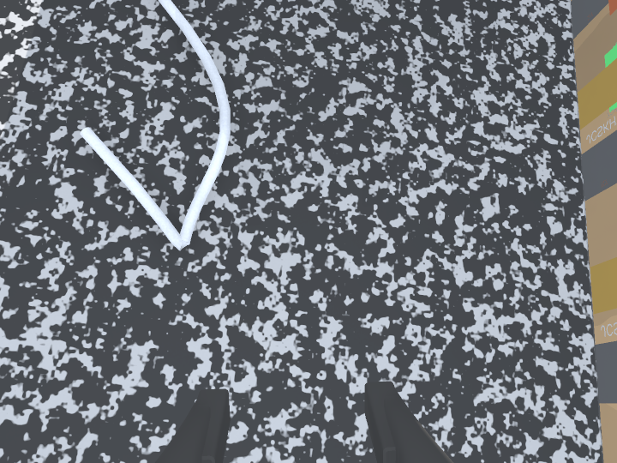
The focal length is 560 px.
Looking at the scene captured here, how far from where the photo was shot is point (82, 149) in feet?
0.66

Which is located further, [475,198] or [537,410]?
[475,198]

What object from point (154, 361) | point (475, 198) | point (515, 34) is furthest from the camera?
point (515, 34)

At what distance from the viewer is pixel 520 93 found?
0.786ft

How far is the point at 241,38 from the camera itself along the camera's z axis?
226 millimetres

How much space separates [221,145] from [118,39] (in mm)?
61

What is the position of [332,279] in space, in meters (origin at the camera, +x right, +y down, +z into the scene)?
(0.009, 0.017, 0.201)

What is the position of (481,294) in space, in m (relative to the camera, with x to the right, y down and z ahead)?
(0.065, 0.024, 0.208)

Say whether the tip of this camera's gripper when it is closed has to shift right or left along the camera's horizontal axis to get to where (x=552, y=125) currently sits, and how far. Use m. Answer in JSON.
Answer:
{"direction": "right", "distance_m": 0.107}

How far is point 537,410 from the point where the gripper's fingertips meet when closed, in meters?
0.11

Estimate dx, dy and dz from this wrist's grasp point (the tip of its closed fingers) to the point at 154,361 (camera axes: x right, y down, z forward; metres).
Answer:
(-0.048, 0.001, 0.047)

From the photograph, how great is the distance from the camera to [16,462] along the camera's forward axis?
0.17 m

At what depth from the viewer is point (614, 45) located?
0.52 meters

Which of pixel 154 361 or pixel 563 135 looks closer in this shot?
pixel 154 361

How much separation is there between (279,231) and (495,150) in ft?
0.32

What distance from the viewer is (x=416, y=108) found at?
0.23 metres

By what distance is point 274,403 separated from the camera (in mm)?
185

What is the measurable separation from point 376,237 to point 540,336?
0.07 metres

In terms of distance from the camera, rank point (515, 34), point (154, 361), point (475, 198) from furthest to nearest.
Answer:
point (515, 34) → point (475, 198) → point (154, 361)

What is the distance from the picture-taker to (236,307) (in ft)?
0.63

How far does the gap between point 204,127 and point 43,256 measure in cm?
7.3

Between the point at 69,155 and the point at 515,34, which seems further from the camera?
the point at 515,34

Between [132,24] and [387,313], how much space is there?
0.15 metres

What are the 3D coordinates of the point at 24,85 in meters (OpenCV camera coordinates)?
(-0.105, -0.054, 0.205)

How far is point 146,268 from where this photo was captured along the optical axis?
0.19 metres

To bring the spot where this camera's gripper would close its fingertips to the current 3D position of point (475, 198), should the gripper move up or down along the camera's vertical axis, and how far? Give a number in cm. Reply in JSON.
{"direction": "up", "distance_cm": 5.5}
